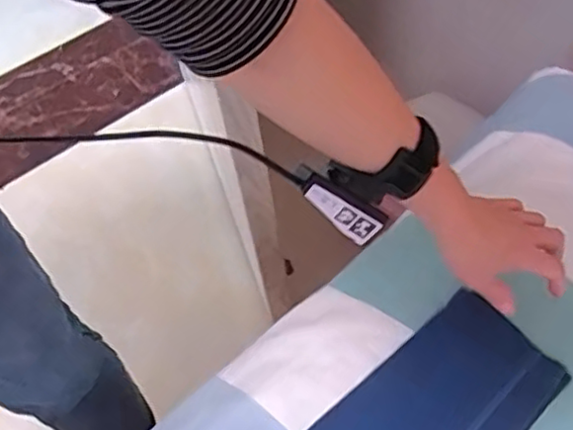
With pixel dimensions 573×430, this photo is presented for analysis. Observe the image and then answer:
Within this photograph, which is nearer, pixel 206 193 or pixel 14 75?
pixel 206 193

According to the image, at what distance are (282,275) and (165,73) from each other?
99.0 centimetres

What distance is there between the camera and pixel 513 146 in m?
0.766

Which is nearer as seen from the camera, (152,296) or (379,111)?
(379,111)

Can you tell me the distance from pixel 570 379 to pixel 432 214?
23.4cm

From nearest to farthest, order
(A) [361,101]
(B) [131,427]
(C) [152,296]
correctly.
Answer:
(A) [361,101], (B) [131,427], (C) [152,296]

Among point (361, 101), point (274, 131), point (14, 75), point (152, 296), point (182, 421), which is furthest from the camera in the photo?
point (14, 75)

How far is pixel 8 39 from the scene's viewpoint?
2164mm

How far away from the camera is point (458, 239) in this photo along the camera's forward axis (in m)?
0.499

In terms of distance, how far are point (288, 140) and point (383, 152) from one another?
0.654m

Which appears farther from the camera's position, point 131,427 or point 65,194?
point 65,194

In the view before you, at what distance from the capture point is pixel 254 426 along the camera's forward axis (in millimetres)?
624

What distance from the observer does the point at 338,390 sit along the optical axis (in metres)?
0.614

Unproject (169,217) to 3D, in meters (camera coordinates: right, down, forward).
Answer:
(-0.264, 0.006, 1.530)

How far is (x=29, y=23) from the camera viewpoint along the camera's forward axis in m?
2.155

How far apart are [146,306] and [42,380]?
0.743 metres

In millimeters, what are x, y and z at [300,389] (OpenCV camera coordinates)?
(15, 167, 630)

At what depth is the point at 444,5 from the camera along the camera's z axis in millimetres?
1258

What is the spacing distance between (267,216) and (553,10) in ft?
1.931

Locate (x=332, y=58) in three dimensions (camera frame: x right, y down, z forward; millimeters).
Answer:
(28, -94, 391)

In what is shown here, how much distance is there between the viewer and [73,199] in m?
1.511

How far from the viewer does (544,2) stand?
105.9 centimetres

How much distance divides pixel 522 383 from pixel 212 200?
1069 millimetres
